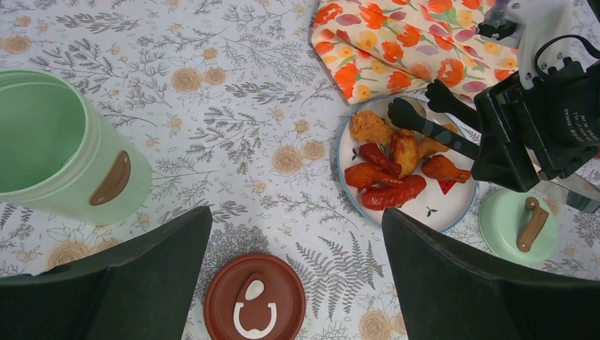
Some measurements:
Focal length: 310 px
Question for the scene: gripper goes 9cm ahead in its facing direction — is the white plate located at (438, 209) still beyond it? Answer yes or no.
yes
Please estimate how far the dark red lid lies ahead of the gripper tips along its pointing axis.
2.8cm
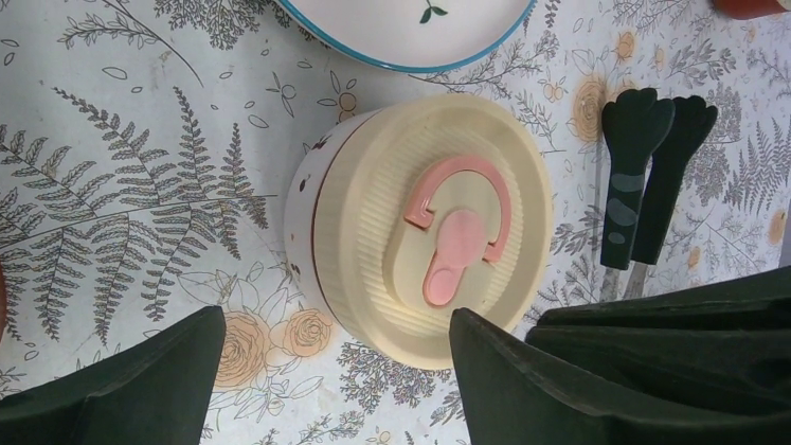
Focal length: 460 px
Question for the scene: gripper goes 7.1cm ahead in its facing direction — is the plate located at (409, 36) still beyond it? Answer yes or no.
yes
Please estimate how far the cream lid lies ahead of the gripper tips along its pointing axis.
5.0cm
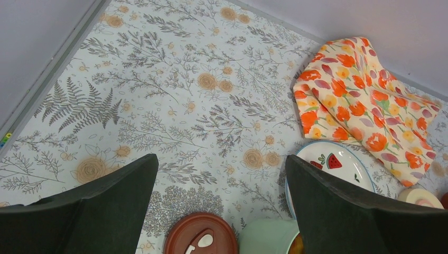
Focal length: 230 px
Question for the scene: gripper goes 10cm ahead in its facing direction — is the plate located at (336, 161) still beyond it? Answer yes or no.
yes
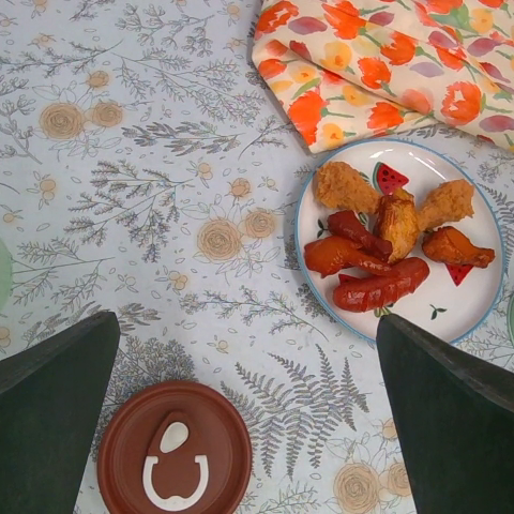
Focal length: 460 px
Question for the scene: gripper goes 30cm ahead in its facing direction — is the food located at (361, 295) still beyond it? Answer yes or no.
no
